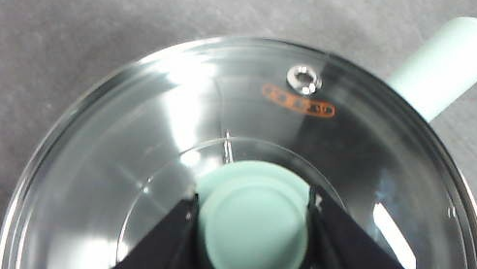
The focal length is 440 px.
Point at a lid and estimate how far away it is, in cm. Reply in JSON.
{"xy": [201, 107], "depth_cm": 17.8}
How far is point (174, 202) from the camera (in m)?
0.18
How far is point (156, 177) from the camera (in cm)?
17.8
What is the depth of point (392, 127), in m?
0.17
